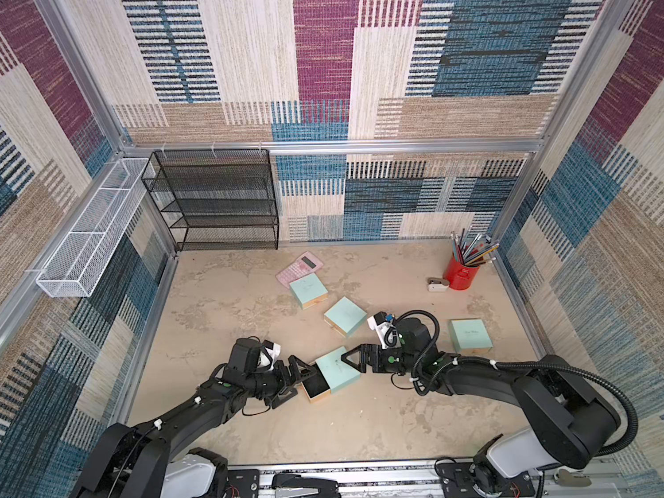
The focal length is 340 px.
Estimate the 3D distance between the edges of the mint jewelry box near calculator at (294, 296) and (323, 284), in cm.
10.2
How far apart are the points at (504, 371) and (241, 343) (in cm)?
49.7
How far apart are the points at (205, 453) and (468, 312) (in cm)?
81.8
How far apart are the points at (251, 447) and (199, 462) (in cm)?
20.3
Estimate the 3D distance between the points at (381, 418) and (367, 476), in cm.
13.2
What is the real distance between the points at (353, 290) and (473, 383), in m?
0.548
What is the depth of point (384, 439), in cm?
81.5
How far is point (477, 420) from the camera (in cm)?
84.3
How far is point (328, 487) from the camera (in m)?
0.729
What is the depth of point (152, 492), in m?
0.423
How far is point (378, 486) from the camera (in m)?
0.762
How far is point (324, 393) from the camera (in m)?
0.859
